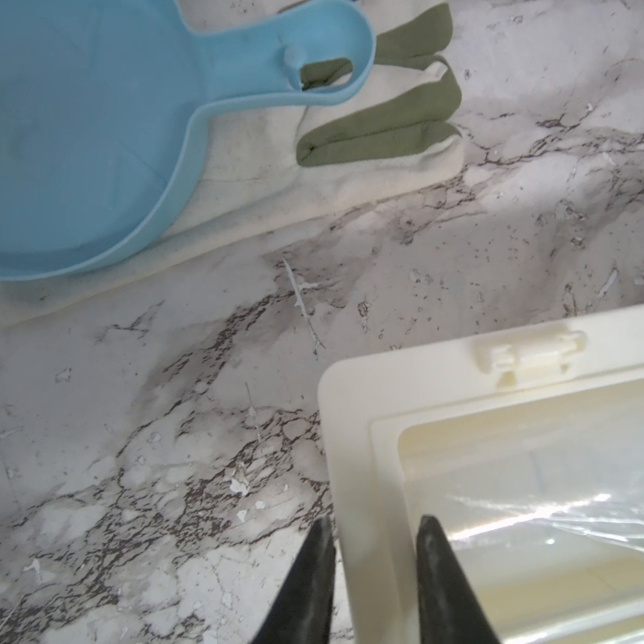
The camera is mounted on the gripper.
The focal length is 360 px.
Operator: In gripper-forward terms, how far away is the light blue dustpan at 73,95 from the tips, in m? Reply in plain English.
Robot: The approach depth from the fingertips to the light blue dustpan at 73,95 is about 0.129 m.
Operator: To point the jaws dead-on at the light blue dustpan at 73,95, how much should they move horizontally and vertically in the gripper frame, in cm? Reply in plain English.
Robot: The in-plane displacement from the gripper axis to the light blue dustpan at 73,95 amounts to 13.3 cm left and 10.2 cm up.
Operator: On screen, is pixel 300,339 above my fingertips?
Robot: Yes.
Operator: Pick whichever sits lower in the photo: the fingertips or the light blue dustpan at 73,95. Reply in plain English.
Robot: In the photo, the fingertips appear lower than the light blue dustpan at 73,95.
